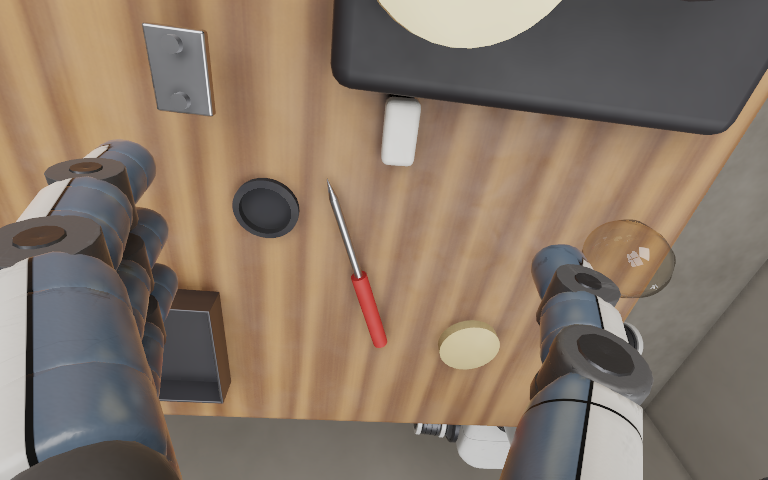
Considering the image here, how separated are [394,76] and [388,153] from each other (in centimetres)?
6.0

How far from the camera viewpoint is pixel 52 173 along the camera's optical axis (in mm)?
87

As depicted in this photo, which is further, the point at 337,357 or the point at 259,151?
the point at 337,357

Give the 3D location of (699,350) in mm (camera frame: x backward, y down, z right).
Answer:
(-1611, 484, 1381)

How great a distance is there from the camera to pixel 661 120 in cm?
26.4

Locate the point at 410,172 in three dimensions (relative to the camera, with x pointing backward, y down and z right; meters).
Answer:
(-0.312, -0.057, 0.022)

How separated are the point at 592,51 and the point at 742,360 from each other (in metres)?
1.843

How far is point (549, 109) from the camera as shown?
0.259 meters

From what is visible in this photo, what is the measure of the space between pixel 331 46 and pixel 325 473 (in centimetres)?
157.6

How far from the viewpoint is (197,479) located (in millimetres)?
1347

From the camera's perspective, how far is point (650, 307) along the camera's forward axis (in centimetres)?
149.1

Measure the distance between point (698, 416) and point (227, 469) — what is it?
6.435 ft

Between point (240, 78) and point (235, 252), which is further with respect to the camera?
point (235, 252)

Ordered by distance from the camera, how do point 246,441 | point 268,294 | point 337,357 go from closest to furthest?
point 268,294, point 337,357, point 246,441

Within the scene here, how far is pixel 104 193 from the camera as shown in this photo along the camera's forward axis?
0.276 feet

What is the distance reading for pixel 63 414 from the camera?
3.9 centimetres

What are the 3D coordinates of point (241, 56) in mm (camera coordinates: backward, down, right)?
(-261, -130, -101)

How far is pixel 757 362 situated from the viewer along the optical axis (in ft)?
4.549

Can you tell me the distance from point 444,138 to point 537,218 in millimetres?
120

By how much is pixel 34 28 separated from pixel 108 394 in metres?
0.328

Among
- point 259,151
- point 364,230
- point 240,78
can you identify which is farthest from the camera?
point 364,230

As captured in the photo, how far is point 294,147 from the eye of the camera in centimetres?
29.6

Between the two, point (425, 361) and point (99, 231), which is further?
point (425, 361)
